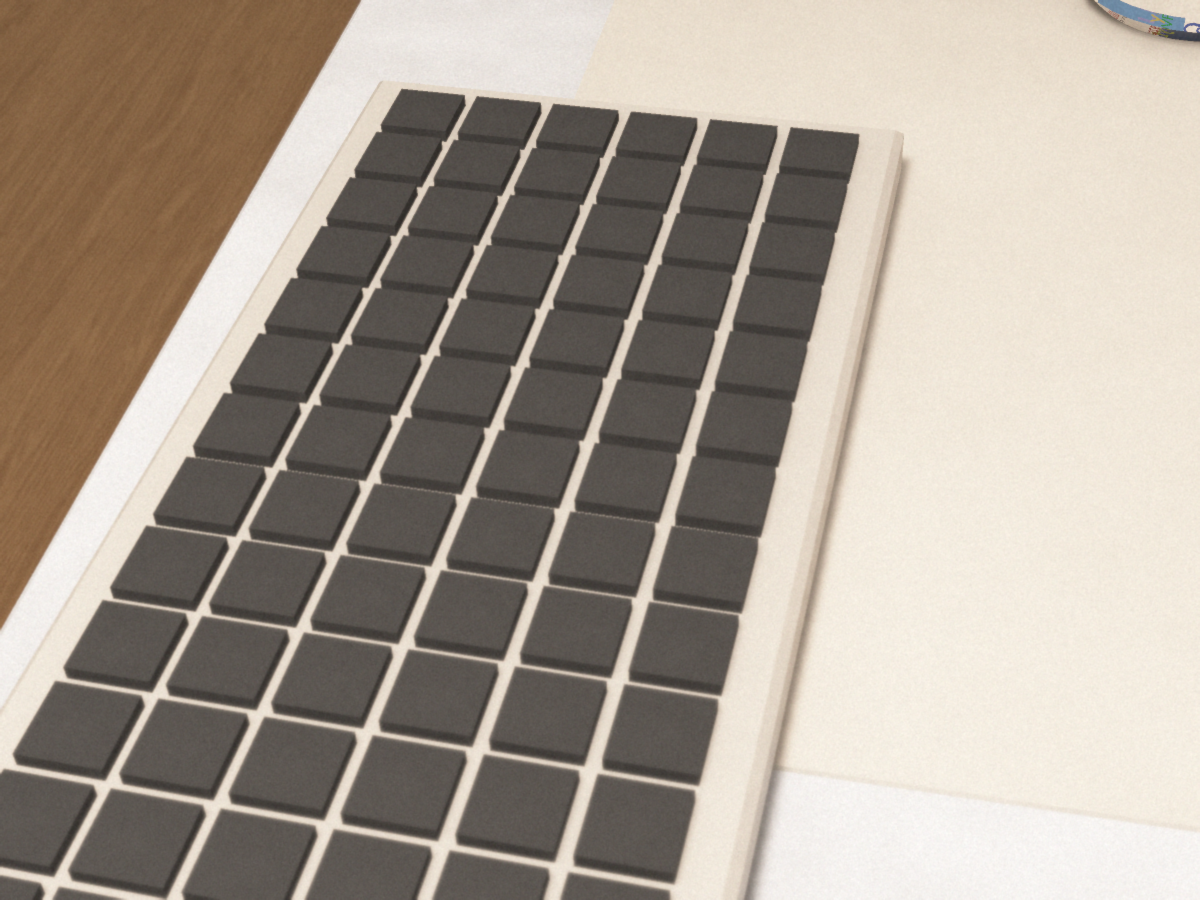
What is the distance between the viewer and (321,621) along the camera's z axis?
1.067 ft

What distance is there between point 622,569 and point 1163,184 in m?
0.19

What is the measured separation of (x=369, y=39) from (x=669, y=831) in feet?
0.93

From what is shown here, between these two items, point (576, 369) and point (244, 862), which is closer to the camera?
point (244, 862)

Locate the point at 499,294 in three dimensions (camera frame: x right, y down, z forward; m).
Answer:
(-0.021, -0.033, 0.391)

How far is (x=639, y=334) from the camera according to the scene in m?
0.38

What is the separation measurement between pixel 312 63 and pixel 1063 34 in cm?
149.0

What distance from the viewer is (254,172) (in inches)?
69.05

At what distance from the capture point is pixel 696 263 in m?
0.40

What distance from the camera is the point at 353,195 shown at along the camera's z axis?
0.42m

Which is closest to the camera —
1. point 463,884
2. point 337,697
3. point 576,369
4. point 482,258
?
point 463,884

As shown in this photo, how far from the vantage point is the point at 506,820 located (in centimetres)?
29.3

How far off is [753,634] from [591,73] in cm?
21.0

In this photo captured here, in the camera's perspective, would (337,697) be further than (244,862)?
Yes

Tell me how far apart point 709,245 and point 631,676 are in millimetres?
120

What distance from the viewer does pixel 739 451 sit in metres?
0.35

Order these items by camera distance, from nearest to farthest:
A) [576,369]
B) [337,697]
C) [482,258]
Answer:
[337,697] → [576,369] → [482,258]

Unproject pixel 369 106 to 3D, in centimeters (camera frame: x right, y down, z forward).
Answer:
(-5.6, -8.3, 45.2)

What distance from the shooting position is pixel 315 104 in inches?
19.00

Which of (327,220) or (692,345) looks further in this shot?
(327,220)

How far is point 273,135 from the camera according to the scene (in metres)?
1.80

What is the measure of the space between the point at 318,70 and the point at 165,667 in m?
1.63

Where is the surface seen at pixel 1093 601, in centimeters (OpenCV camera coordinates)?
(9.1, 2.8, 34.4)
